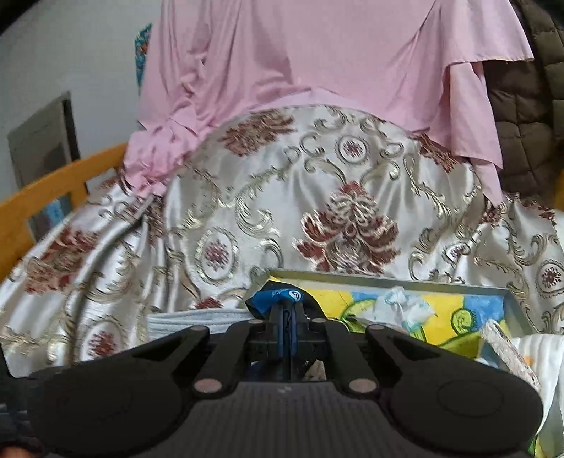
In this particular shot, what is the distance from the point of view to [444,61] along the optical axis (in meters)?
0.449

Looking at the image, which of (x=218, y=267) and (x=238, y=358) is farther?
(x=218, y=267)

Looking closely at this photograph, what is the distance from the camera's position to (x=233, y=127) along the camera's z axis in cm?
56.3

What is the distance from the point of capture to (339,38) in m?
0.655

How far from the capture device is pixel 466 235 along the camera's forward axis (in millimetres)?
376

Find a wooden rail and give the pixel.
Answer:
(41,198)

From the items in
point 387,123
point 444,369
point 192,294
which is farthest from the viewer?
point 387,123

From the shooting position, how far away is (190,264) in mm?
364

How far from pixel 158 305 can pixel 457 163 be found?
58.1 cm

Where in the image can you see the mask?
(198, 320)

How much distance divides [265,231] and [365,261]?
6.47 inches

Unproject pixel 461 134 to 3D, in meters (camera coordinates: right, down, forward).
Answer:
(0.395, -0.219, 0.460)

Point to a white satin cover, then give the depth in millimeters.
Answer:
(283, 184), 418 millimeters

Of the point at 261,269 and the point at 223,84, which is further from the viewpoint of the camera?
the point at 223,84

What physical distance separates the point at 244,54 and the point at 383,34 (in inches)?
18.03

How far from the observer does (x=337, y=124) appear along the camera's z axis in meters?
0.492

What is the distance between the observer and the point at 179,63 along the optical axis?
2.503 feet

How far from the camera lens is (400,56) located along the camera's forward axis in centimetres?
65.2

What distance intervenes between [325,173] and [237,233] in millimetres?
173

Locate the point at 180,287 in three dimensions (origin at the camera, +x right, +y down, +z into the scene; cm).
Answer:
(-13.3, 7.4, 31.9)
